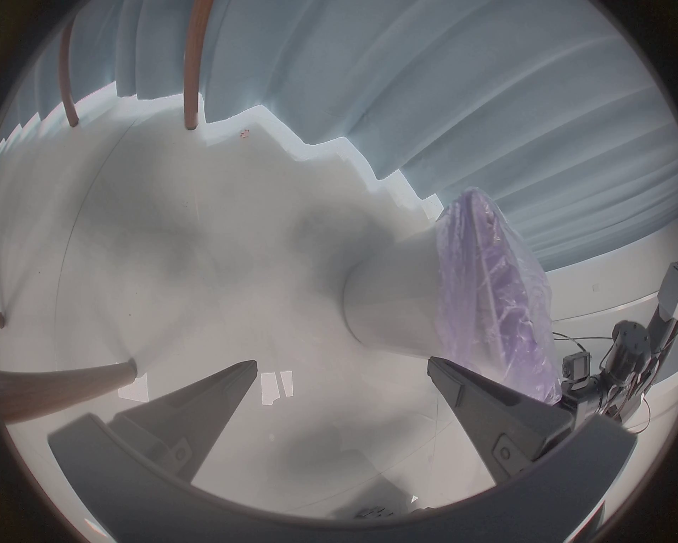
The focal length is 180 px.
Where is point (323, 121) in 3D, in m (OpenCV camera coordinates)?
(-0.030, -0.291, 0.293)

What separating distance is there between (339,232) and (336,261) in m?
0.063

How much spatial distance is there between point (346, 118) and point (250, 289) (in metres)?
0.398

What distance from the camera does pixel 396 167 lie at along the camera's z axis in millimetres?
403

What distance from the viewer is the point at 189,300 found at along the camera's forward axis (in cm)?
20.4

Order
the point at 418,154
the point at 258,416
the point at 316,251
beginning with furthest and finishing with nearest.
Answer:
the point at 418,154 > the point at 316,251 > the point at 258,416

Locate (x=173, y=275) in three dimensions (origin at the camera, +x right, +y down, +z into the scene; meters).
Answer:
(-0.227, 0.006, 0.198)

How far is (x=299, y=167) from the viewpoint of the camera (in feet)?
1.145

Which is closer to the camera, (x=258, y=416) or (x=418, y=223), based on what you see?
(x=258, y=416)

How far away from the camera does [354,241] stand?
38.4 cm

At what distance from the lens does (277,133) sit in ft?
1.110

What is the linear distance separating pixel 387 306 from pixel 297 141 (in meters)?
0.399

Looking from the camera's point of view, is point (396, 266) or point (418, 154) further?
point (418, 154)

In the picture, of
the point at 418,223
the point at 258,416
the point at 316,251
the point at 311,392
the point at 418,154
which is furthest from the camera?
the point at 418,223

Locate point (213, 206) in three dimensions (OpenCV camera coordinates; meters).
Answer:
(-0.198, -0.102, 0.246)

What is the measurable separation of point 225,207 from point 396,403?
0.516 m

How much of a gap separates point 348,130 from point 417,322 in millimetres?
469

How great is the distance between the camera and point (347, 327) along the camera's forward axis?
1.079ft

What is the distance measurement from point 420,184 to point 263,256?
48.5 centimetres

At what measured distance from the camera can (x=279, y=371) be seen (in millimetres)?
247

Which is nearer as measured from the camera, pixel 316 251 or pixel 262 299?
pixel 262 299

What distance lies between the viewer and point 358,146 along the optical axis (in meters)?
0.419

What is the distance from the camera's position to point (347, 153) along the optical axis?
1.436 ft
